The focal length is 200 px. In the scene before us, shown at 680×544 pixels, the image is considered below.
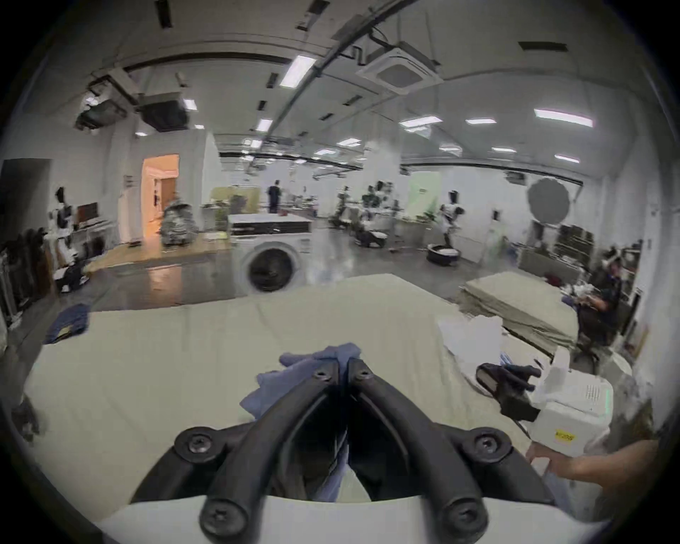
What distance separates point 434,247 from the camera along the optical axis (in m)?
3.965

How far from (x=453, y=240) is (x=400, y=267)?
69.38 inches

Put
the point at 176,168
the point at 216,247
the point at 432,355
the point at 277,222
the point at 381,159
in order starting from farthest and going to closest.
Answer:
the point at 381,159 > the point at 176,168 > the point at 277,222 > the point at 216,247 > the point at 432,355

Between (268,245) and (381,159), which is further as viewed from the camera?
(381,159)

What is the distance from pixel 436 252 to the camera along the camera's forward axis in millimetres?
3754

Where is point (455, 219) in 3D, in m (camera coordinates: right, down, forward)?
(2.276, -1.054, 3.497)

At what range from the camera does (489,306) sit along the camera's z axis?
1.391m

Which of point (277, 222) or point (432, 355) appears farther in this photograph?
point (277, 222)

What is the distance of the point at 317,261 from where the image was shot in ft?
11.432

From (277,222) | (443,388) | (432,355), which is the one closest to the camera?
(443,388)

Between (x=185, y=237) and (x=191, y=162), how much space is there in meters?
5.262

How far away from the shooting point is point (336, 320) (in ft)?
2.432

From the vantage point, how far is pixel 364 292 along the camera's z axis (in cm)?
99.3

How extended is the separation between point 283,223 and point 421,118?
4.934 meters

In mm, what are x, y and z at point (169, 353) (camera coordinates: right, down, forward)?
(-522, 247, 441)

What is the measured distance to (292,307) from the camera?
31.40 inches

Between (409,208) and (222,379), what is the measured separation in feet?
18.705

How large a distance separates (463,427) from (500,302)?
1406mm

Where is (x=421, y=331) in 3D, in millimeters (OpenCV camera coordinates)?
(312, 226, 711)

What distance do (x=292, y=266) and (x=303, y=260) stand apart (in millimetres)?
95

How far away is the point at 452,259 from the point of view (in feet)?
12.036

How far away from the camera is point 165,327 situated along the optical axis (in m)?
0.540
